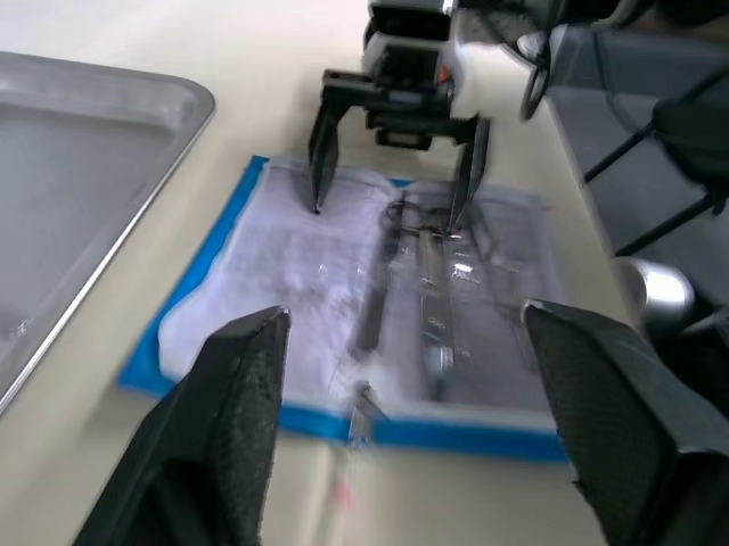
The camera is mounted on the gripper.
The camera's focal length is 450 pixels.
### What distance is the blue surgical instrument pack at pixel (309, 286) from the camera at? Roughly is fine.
Close to 21 centimeters.

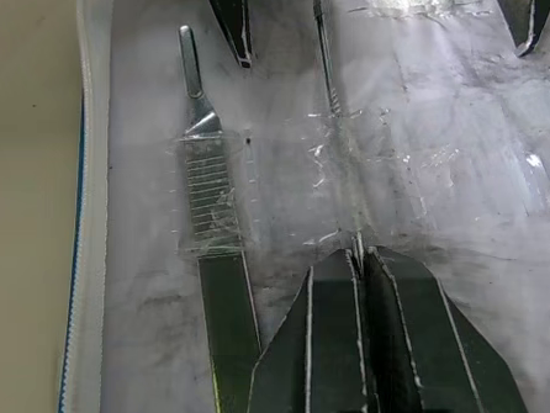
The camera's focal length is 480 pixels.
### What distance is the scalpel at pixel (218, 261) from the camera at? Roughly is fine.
Close to 10 centimeters.

